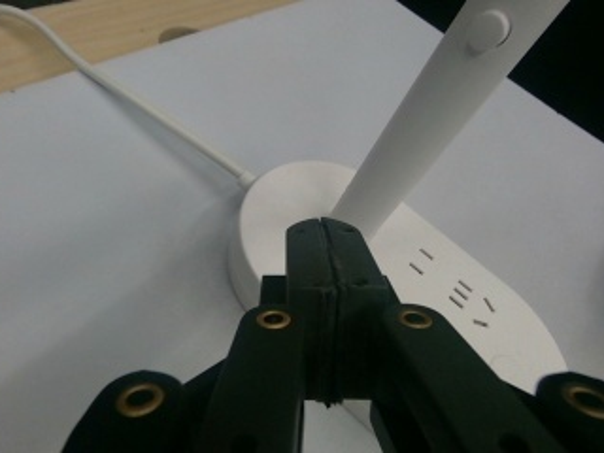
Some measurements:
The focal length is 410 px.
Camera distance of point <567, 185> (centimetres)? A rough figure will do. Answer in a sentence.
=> The z-distance from the camera to point <567, 185> is 35cm.
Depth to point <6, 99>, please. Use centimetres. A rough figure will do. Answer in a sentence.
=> The camera sees point <6, 99> at a depth of 22cm.
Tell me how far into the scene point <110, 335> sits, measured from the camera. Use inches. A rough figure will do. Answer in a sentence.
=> The estimated depth of point <110, 335> from the camera is 7in.
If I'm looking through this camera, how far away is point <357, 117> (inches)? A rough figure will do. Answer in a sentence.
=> Relative to the camera, point <357, 117> sits at a depth of 12in.
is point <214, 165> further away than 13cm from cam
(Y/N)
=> Y
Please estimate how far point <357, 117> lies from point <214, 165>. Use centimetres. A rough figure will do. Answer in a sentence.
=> Point <357, 117> and point <214, 165> are 13cm apart.
